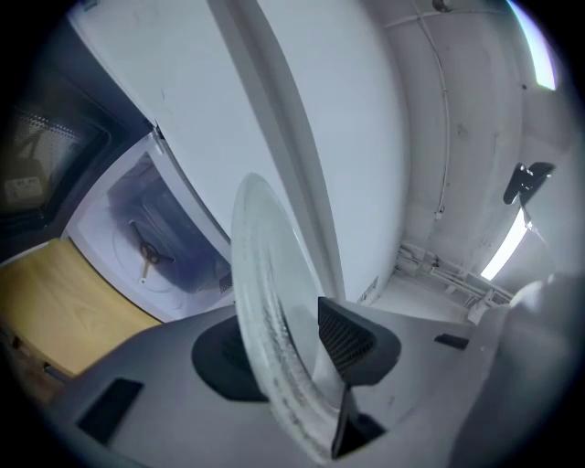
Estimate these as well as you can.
- Am I right that the surface at (x=321, y=161) is closer to the camera than the surface at (x=366, y=232), or not? (yes/no)
- Yes
- camera to the surface at (x=388, y=181) distance pls
No need to be exact.
- 1125 millimetres
- how far away is the surface at (x=339, y=209) from the camera in this shot
No need to be exact.
- 823 millimetres
- Depth estimate for the surface at (x=248, y=113), please. No need to be exact.
- 500 millimetres
- For the log: distance between the surface at (x=366, y=232) and the surface at (x=321, y=161)? No need to be exact.
- 819 millimetres
- I need to know: is the surface at (x=352, y=129) nearer the camera than the surface at (x=337, y=284) is? (yes/no)
- Yes
